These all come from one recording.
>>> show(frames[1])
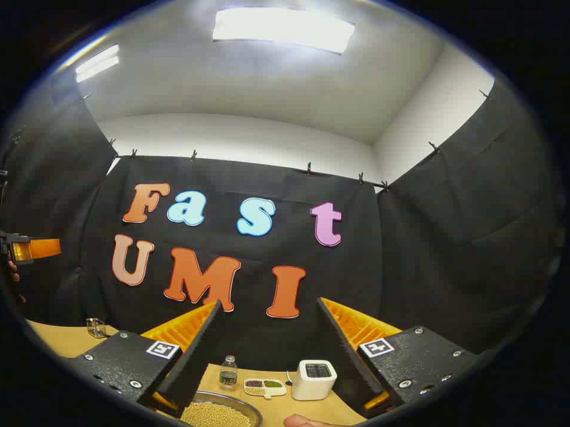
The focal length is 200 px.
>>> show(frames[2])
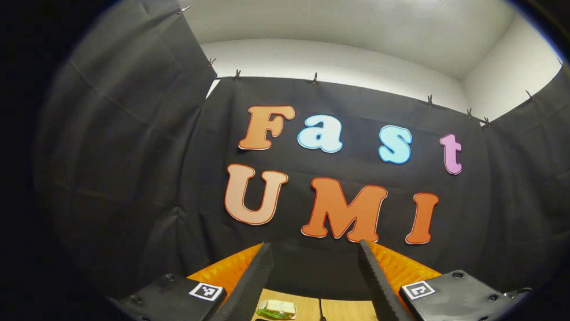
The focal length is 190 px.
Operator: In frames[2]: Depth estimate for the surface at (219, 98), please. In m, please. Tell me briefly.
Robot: Looks like 1.06m.
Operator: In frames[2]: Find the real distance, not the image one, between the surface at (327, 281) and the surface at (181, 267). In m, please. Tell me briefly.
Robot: That's roughly 0.76m.
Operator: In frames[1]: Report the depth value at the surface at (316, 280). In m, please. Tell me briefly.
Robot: Estimated at 0.72m.
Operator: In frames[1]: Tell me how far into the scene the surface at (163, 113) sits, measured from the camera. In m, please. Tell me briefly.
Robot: Looks like 1.96m.
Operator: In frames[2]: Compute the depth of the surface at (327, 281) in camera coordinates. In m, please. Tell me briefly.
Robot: Maybe 0.63m.
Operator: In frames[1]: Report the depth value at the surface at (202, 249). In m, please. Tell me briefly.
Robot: Depth: 0.71m.
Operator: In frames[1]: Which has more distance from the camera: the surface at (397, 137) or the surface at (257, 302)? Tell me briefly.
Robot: That's the surface at (397, 137).
